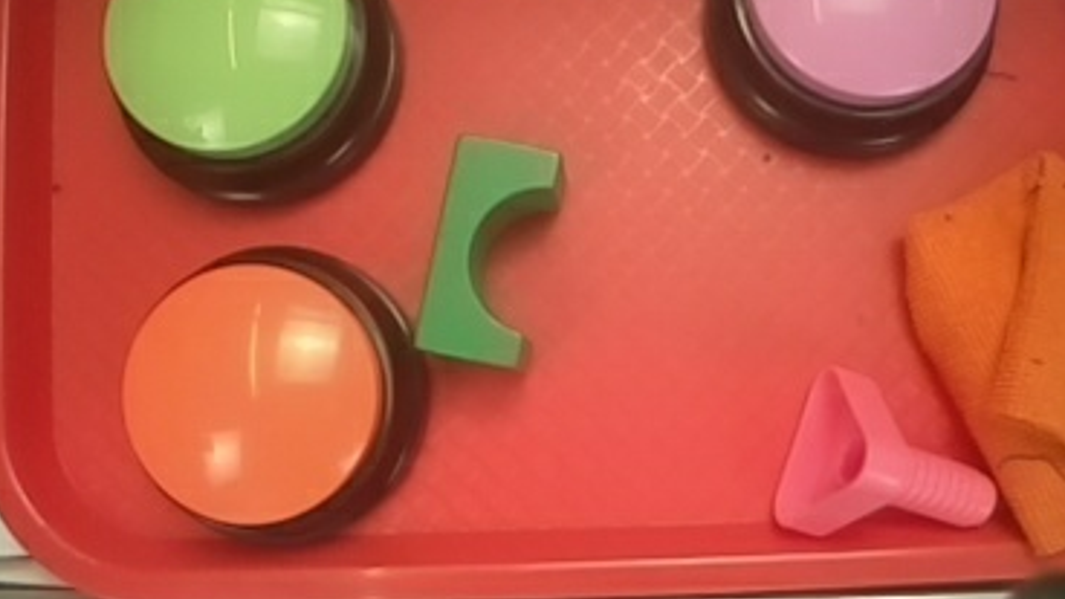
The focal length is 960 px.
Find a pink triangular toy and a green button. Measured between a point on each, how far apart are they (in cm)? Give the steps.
Pink triangular toy: pixel (878, 470), depth ≈ 26.2 cm
Green button: pixel (241, 47), depth ≈ 26.3 cm
Difference across the image ≈ 21.3 cm
Depth difference = 26.3 - 26.2 = 0.1 cm
Straight-line distance = √(difference across the image² + depth difference²) = √(21.3² + 0.1²) = 21.3 cm
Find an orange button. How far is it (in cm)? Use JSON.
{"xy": [264, 394], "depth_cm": 24.9}
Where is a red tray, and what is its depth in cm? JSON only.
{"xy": [41, 230], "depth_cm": 29.2}
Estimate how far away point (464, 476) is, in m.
0.291
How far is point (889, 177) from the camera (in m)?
0.299
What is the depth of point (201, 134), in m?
0.263
